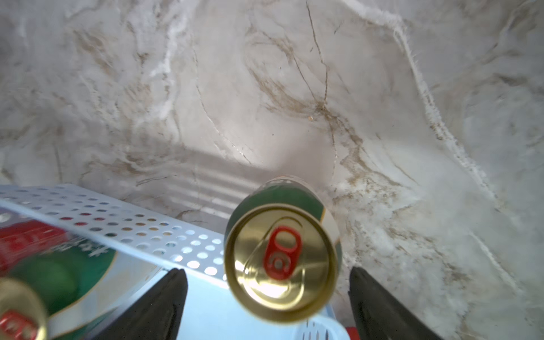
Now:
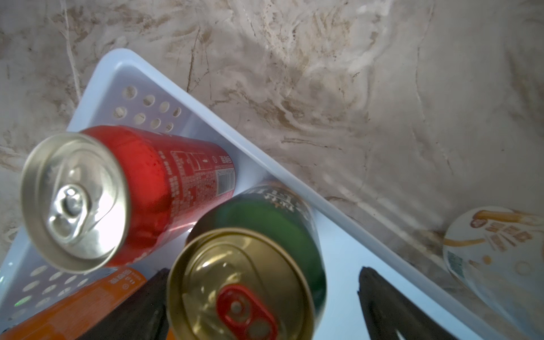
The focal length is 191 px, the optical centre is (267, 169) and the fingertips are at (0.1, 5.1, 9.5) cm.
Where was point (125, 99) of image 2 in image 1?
out of view
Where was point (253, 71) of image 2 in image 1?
[99, 142]
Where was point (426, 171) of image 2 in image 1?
[233, 168]
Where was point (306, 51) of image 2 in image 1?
[129, 115]
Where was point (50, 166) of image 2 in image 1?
out of view
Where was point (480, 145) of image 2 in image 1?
[258, 137]
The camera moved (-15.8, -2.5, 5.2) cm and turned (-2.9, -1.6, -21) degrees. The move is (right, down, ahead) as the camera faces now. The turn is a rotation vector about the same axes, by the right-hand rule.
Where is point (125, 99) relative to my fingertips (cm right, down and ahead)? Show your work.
Same point in image 1: out of view, so can't triangulate
Depth ≈ 12.5 cm
Right of the camera ≈ -9.4 cm
Down from the camera ≈ -4.3 cm
Offset = (right, down, depth) - fingertips = (-9.4, -4.3, 12.5) - (0.1, 5.1, 9.5) = (-9.5, -9.4, 3.0) cm
Between the fingers? no
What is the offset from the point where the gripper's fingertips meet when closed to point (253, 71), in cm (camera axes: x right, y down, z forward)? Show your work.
Same point in image 1: (99, 142)
Lens distortion: small
Without the rotation = (99, 142) rotated by (2.9, 1.6, 21) degrees = (128, 76)
Parallax in x = 128 - 253 = -125 px
Pixels from centre = 128 - 267 = -139 px
Depth = (focal length · move right - pixels from centre · move ahead) / parallax = (191 · (-15.8) - (-139) · 5.2) / (-125) = (-3017.8 - (-722.8)) / (-125) = -2295 / (-125) = 18.4 cm
Right of the camera ≈ -1.4 cm
Down from the camera ≈ -8.8 cm
Offset = (right, down, depth) - fingertips = (-1.4, -8.8, 18.4) - (0.1, 5.1, 9.5) = (-1.5, -13.9, 8.9) cm
Between the fingers? no
